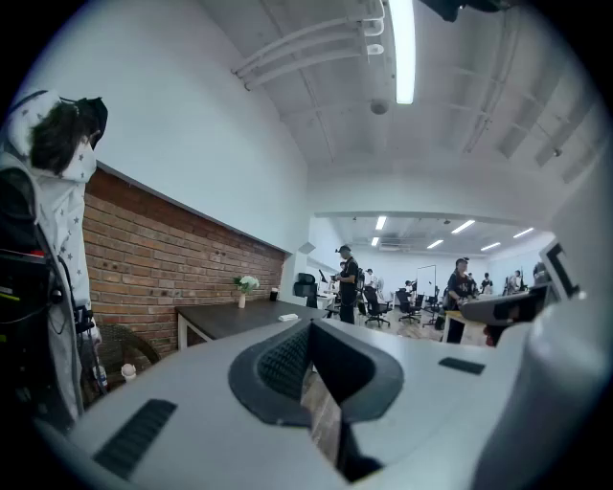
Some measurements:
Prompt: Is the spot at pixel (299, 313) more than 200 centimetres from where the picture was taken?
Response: No

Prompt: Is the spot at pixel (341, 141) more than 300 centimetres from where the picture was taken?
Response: No

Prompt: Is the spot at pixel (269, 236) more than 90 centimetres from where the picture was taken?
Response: Yes

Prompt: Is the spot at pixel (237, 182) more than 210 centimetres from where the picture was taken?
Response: No

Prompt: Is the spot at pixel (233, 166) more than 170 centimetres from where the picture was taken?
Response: No

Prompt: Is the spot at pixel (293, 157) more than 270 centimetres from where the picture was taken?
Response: No

